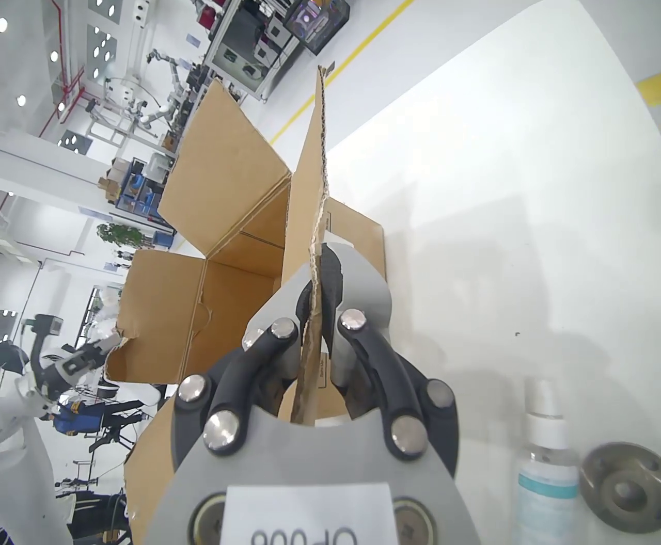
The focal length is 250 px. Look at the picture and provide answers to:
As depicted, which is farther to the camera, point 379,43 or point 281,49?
point 281,49

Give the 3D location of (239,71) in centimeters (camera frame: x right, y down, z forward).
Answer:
(-102.4, -244.4, 304.7)

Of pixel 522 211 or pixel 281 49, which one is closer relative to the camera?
pixel 522 211

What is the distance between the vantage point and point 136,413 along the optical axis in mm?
3515

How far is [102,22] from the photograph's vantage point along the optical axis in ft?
14.98

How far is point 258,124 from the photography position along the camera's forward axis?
3325 millimetres

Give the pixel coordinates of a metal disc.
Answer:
(622, 481)

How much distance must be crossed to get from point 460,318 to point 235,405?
0.25 m

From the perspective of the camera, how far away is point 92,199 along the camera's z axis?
16.584 feet

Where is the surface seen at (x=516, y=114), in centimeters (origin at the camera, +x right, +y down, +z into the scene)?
(21.0, -16.0, 24.6)

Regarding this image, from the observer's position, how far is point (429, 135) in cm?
33.2

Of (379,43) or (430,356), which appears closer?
(430,356)

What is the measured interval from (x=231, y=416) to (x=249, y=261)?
0.40 meters

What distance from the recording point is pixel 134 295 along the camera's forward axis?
384 millimetres

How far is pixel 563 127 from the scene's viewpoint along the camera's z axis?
21.0 centimetres

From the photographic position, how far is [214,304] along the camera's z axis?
1.394ft

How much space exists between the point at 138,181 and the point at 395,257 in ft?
21.60

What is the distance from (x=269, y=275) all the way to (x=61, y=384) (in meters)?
0.41
